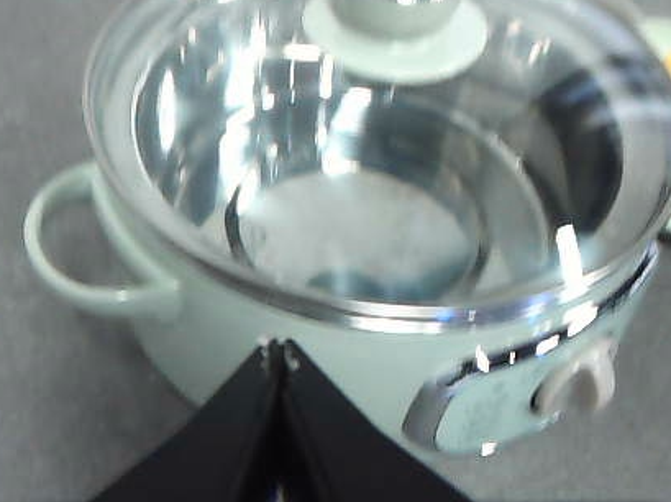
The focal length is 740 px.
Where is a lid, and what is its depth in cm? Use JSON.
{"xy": [442, 179], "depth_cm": 38.2}
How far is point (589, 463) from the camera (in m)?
0.352
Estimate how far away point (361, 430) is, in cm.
9.6
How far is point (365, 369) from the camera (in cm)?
25.3
